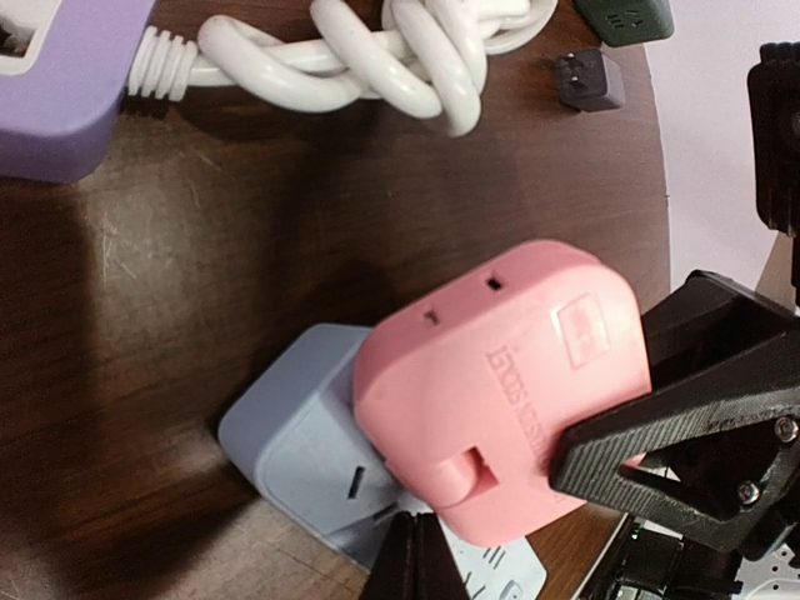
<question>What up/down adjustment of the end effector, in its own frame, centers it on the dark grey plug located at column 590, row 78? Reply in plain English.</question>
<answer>The gripper's vertical error to the dark grey plug located at column 590, row 78, expressed in its own frame, is 4.8 inches up.</answer>
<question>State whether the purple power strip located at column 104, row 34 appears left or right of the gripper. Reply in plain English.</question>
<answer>Relative to the end effector, the purple power strip located at column 104, row 34 falls on the left.</answer>
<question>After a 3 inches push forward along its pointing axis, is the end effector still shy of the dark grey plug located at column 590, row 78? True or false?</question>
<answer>True</answer>
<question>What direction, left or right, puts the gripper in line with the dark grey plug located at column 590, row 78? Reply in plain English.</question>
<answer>To center on the dark grey plug located at column 590, row 78, the arm must translate right.</answer>
